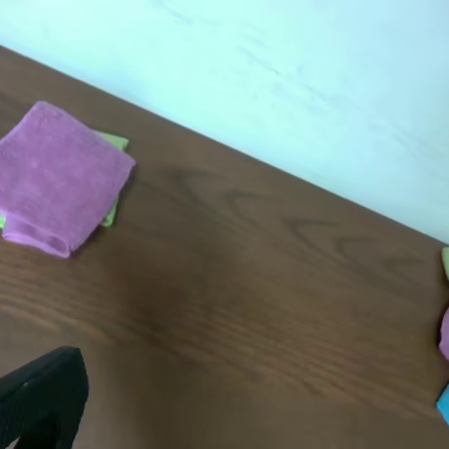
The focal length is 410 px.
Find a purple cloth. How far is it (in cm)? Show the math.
Position in the image: (48, 176)
Opposite edges: (5, 226), (97, 134)
Size in pixels = sqrt((97 - 5)^2 + (226 - 134)^2) = 130 px
Actual size ≈ 14.3 cm
Depth = focal length * actual size / size in pixels = 410 * 14.3 / 130 = 45.1 cm
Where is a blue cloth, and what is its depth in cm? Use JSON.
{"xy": [444, 403], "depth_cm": 61.5}
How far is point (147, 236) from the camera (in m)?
0.52
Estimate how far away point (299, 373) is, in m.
0.53
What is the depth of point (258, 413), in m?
0.48
